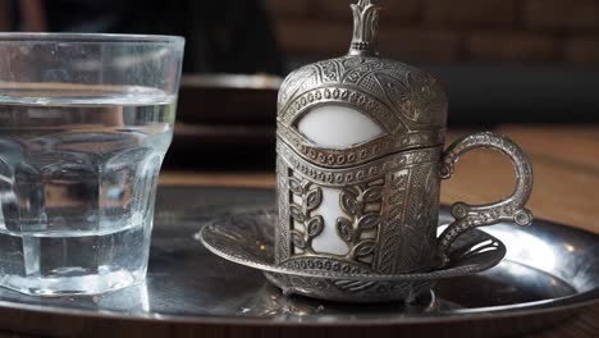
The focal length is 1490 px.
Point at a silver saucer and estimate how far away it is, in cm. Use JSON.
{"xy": [348, 284], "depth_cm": 52.6}
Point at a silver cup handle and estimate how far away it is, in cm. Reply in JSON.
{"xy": [489, 210], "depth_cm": 55.3}
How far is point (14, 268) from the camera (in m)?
0.57
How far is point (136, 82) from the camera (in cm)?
56.3
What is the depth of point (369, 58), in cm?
54.6
